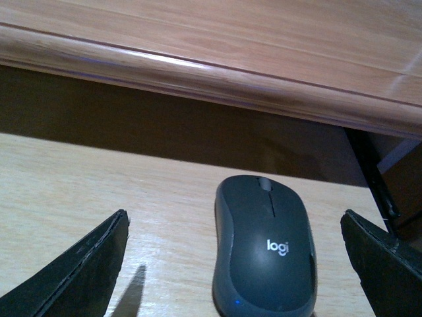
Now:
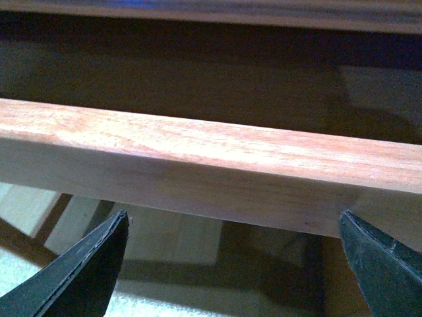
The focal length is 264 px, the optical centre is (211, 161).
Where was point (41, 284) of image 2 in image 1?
on the gripper
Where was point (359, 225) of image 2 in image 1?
on the gripper
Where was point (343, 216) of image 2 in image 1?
on the gripper
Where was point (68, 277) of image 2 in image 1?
on the gripper
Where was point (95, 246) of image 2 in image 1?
on the gripper
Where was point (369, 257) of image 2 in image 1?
on the gripper
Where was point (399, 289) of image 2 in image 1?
on the gripper
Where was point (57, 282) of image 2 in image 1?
on the gripper
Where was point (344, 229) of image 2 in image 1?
on the gripper
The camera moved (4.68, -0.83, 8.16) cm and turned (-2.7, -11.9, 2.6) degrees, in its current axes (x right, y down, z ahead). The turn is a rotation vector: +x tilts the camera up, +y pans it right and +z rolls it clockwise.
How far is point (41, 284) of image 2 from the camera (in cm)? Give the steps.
Match in image 1: it moves with the camera, so can't triangulate
Estimated depth ≈ 6.4 cm
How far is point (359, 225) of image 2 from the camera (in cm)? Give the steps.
Match in image 1: it moves with the camera, so can't triangulate
Estimated depth ≈ 9.1 cm
